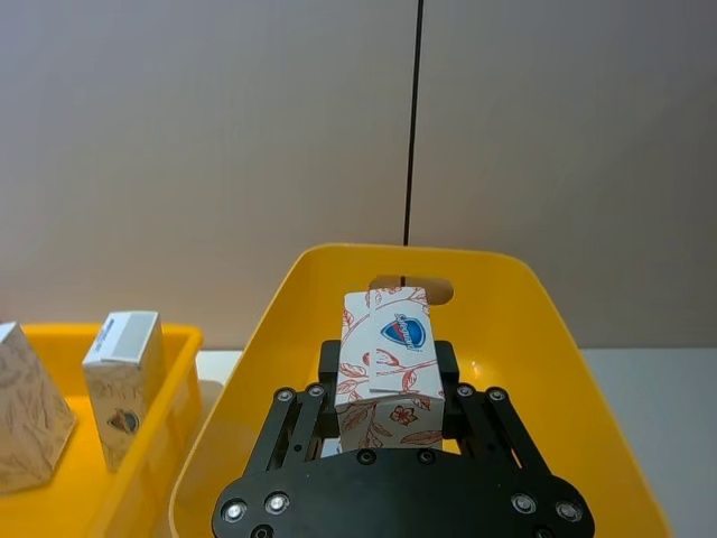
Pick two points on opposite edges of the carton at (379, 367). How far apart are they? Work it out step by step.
True span: about 3.4 cm
Opposite edges: (338, 369), (437, 365)
Span in the image = sqrt((437 - 338)^2 + (369 - 365)^2) = 99 px
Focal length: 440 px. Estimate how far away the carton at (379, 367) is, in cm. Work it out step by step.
Distance = focal length * true span / span in the image = 440 * 3.4 / 99 = 15.1 cm
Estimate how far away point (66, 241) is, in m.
0.403
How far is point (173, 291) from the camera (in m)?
0.429
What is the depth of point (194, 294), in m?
0.431
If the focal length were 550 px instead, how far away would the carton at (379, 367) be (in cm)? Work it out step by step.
Distance = focal length * true span / span in the image = 550 * 3.4 / 99 = 18.9 cm
